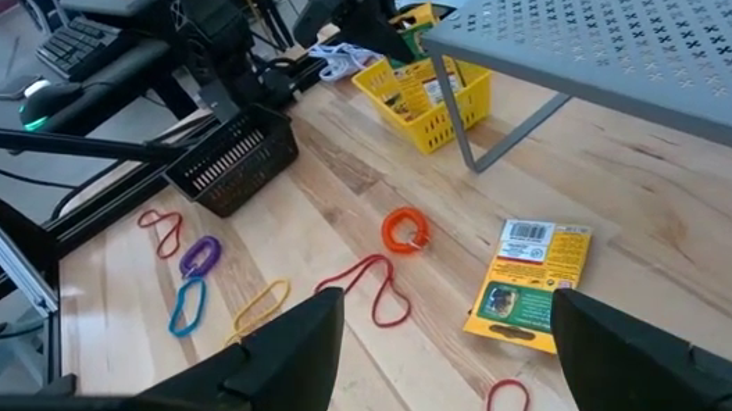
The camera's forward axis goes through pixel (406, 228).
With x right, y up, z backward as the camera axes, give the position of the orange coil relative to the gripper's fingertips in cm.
(-1.0, 3.4, -34.1)
